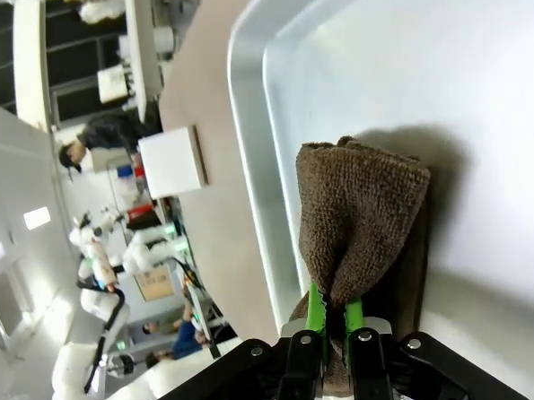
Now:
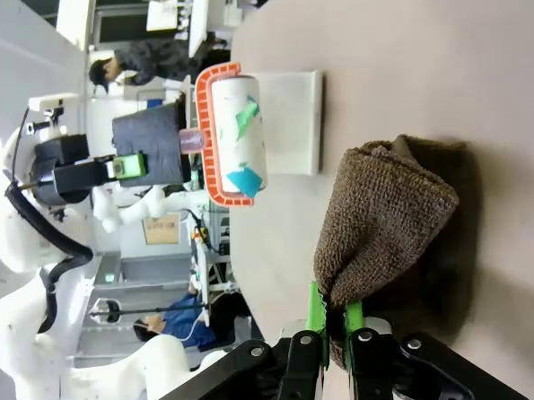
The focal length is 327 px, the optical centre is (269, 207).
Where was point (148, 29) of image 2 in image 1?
[102, 100]
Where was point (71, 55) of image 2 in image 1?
[37, 139]
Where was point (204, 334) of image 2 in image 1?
hidden
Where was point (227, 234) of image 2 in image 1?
hidden
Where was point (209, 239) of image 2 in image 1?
[197, 280]
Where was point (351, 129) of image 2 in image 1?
[209, 155]
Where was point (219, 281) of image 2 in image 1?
[216, 316]
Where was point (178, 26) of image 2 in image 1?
[128, 91]
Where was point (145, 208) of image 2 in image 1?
[134, 264]
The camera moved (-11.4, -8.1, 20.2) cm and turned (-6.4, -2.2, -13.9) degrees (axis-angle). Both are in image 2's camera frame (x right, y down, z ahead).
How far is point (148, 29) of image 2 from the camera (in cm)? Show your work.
Same point in image 1: (102, 100)
Lens distortion: too large to triangulate
Estimated depth ≈ 380.4 cm
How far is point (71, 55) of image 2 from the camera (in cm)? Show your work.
Same point in image 1: (37, 139)
Lens distortion: too large to triangulate
Estimated depth ≈ 388.8 cm
